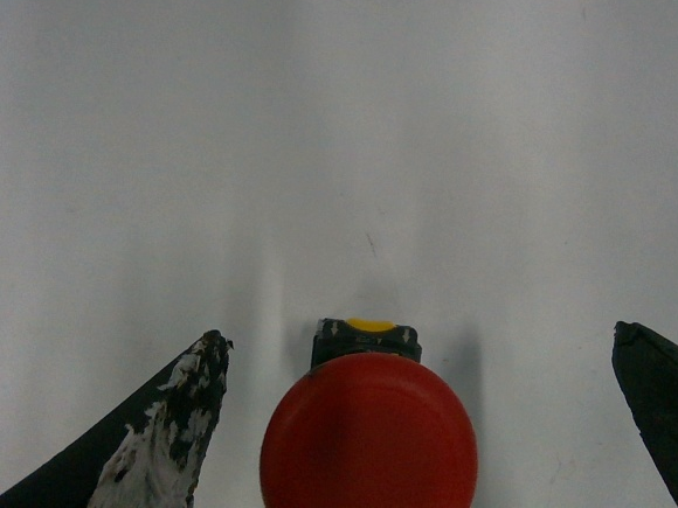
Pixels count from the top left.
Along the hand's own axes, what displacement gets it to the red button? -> 0.01 m left, then 0.00 m down, then 0.02 m back
